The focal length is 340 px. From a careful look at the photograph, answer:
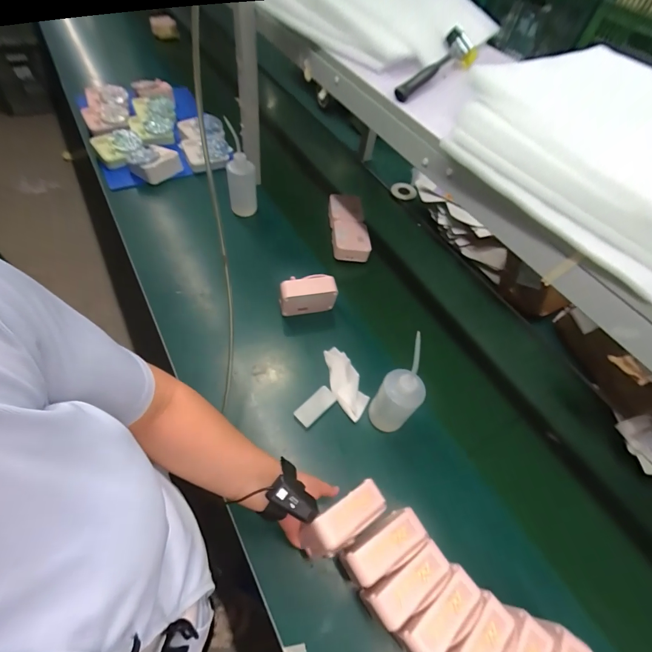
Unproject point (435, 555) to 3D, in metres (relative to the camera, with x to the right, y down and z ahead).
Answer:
(0.161, 0.336, 0.496)

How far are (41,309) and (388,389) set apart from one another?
491 millimetres

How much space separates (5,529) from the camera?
0.575 ft

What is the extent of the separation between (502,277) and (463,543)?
2.131ft

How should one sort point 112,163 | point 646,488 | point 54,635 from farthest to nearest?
point 112,163 → point 646,488 → point 54,635

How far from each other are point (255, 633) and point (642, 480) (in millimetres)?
1065

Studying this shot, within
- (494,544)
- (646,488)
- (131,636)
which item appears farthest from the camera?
(646,488)

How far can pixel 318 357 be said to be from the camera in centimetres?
75.4

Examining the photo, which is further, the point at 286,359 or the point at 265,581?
the point at 286,359

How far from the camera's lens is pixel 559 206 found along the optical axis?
0.369 meters

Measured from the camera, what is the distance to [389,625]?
17.96 inches

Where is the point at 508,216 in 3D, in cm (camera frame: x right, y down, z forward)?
(23.5, -14.1, 43.7)

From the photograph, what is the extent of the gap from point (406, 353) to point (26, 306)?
0.629m

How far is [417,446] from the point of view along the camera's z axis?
0.651 m

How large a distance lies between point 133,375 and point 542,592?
688 mm

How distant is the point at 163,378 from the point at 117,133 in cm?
101.3

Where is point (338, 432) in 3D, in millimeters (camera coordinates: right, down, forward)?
(25, 213, 679)

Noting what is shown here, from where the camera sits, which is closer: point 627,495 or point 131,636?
point 131,636

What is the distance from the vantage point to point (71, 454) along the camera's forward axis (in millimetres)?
213

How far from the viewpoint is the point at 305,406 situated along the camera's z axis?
68.4 centimetres

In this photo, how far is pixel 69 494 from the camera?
0.205 metres

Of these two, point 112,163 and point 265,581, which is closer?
point 265,581

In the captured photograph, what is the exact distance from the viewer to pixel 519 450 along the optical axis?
0.620 metres
